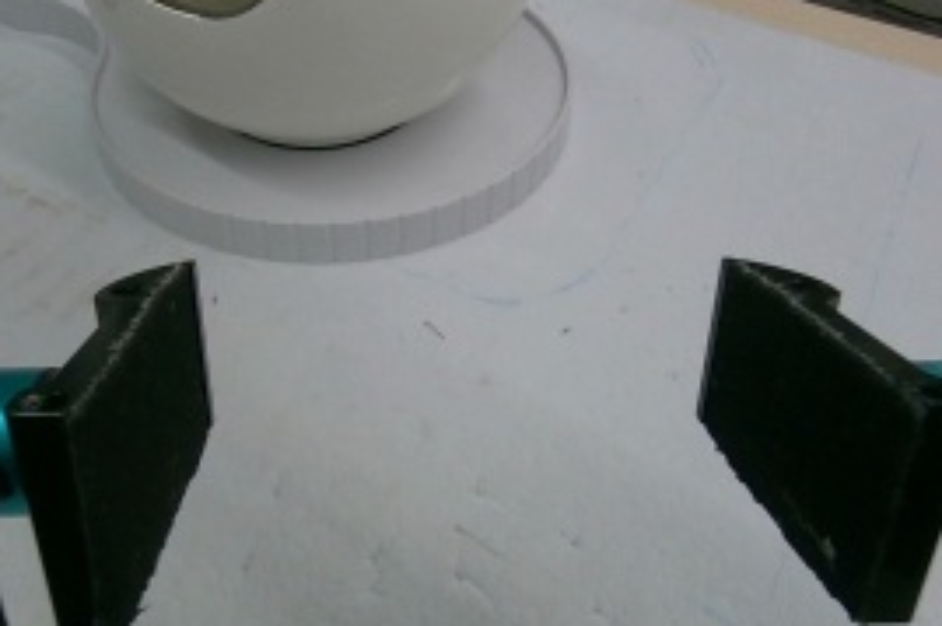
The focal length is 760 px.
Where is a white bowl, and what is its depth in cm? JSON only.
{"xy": [309, 36], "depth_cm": 18.2}
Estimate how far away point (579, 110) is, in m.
0.275
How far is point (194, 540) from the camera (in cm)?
16.9
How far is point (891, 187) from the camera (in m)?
0.247
